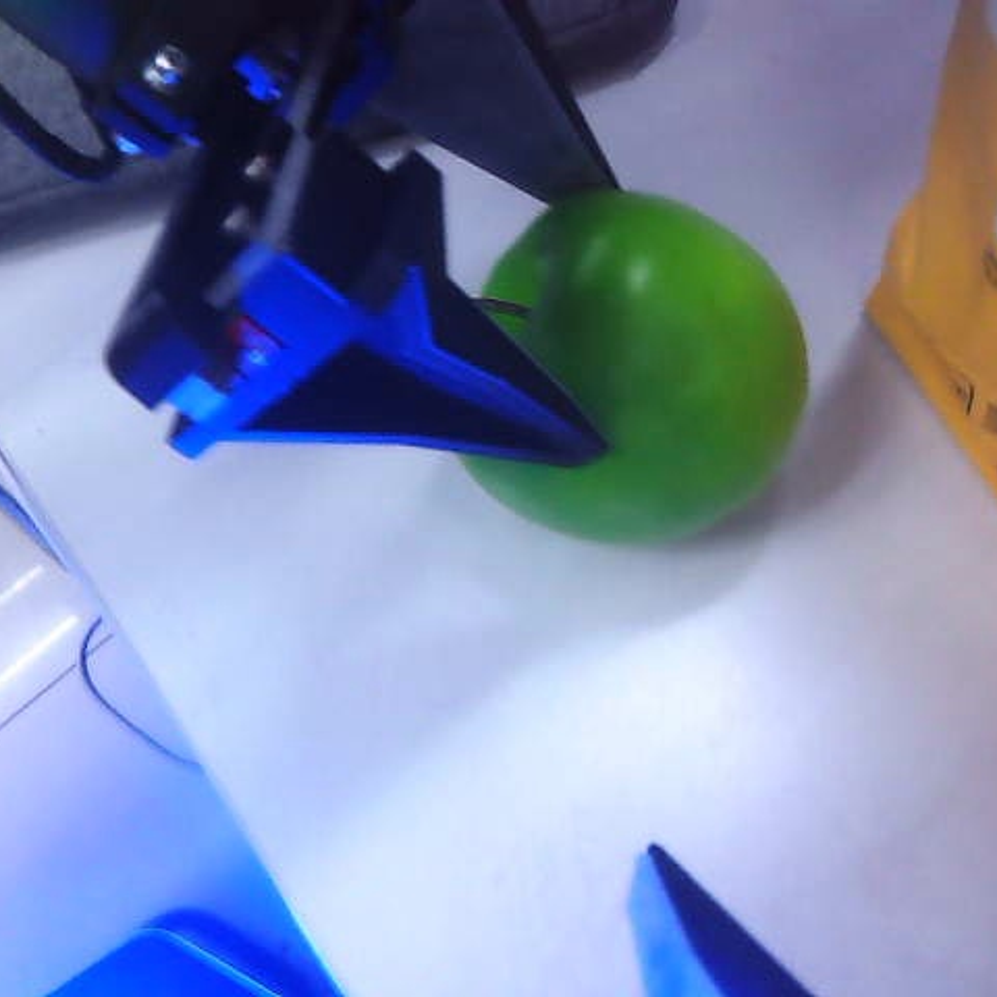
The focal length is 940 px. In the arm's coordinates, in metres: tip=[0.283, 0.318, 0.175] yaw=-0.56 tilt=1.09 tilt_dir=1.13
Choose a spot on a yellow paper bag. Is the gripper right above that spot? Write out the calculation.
Yellow paper bag: at (941, 302)
Going straight down, the gripper lands at: (470, 969)
Offset right in the image ≈ 0.117 m
Offset up in the image ≈ 0.129 m
Image right, in the arm's axes = (cos(yaw), sin(yaw)) = (cos(-0.56), sin(-0.56)) = (0.847, -0.531)
Image up, in the arm's axes = (-sin(yaw), cos(yaw)) = (0.531, 0.847)
Move = offset right × image right + offset up × image up = 0.117 × (0.847, -0.531) + 0.129 × (0.531, 0.847) = (0.168, 0.047) m
Goal = tip + move = (0.283, 0.318) + (0.168, 0.047) = (0.451, 0.365) m
Length of the move = √(0.168² + 0.047²) = 0.174 m
Lined up (within 0.02 m)? 0.174 ≥ 0.02, so no
